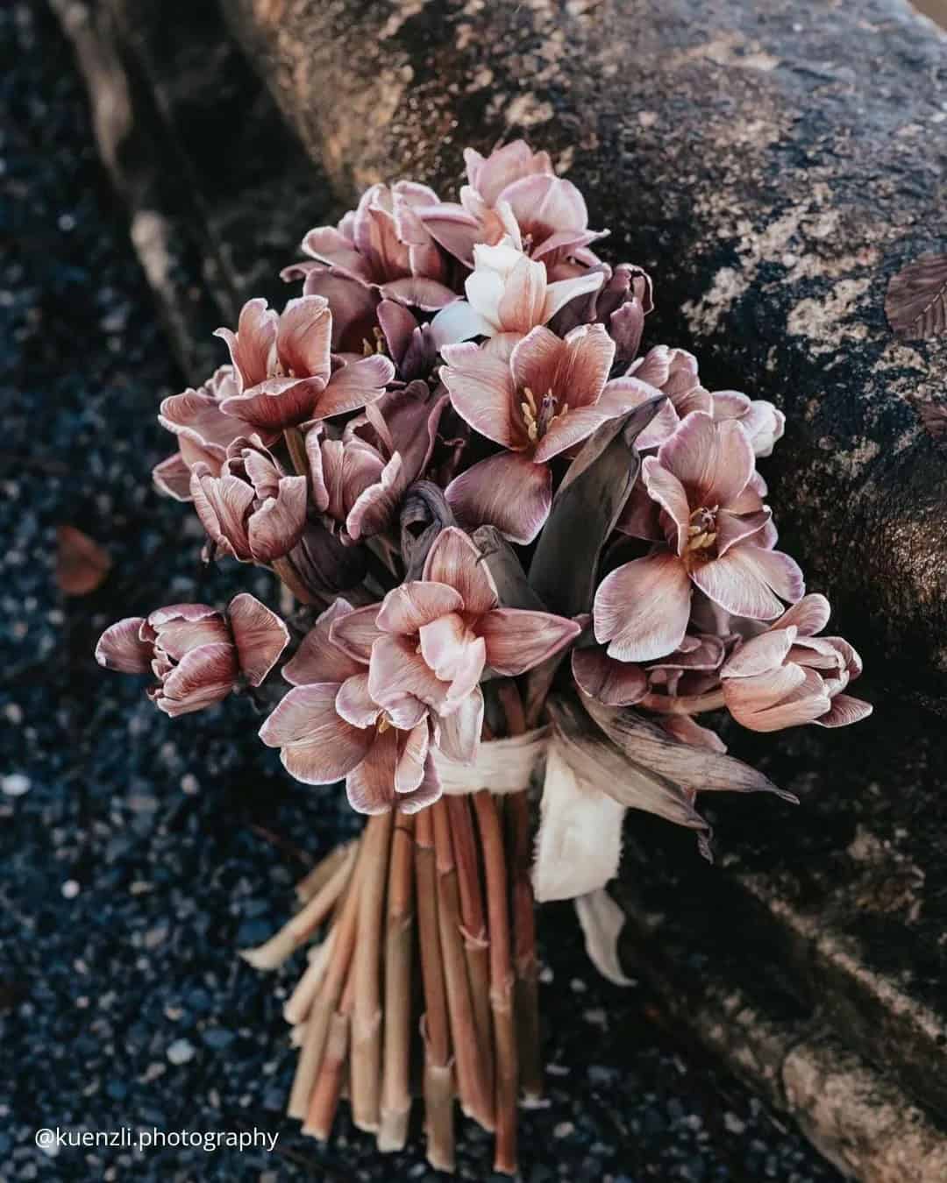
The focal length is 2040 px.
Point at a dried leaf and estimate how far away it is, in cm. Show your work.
Location: (588, 513)
Opposite edges: (548, 608), (650, 400)
Apparent size = √((650 − 548)² + (608 − 400)²) = 232 px
Physical size ≈ 8.2 cm
Depth = focal length × physical size / apparent size = 2040 × 8.2 / 232 = 72.1 cm
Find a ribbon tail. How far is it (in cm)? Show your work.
Location: (574, 833)
Opposite edges: (554, 736), (575, 896)
Apparent size = √((575 − 554)² + (896 − 736)²) = 161 px
Physical size ≈ 6.7 cm
Depth = focal length × physical size / apparent size = 2040 × 6.7 / 161 = 84.9 cm
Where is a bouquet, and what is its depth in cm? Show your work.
Location: (473, 617)
Opposite edges: (452, 1163), (501, 148)
Apparent size = √((501 − 452)² + (1163 − 148)²) = 1016 px
Physical size ≈ 36.0 cm
Depth = focal length × physical size / apparent size = 2040 × 36.0 / 1016 = 72.3 cm
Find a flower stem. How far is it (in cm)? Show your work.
Location: (432, 1000)
Opposite edges: (422, 811), (443, 1170)
Apparent size = √((443 − 422)² + (1170 − 811)²) = 360 px
Physical size ≈ 16.1 cm
Depth = focal length × physical size / apparent size = 2040 × 16.1 / 360 = 91.2 cm
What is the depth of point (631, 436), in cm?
69.7
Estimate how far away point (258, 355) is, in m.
0.722
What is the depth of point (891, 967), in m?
0.881
